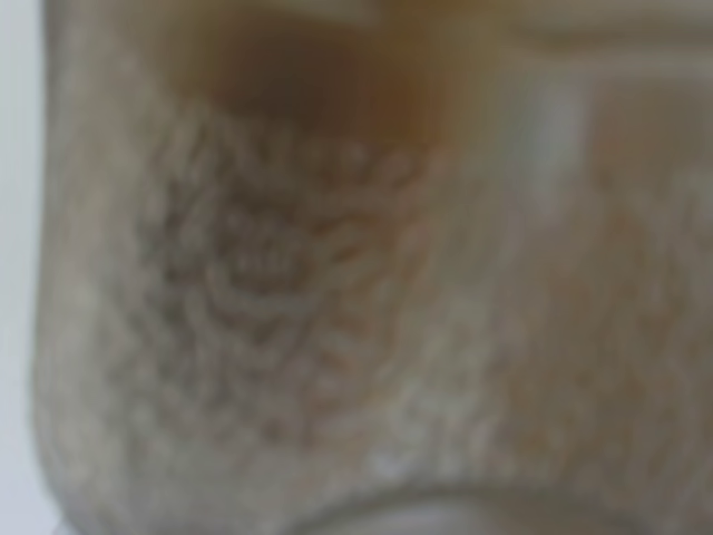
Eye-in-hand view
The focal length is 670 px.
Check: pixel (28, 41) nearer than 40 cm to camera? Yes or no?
Yes.
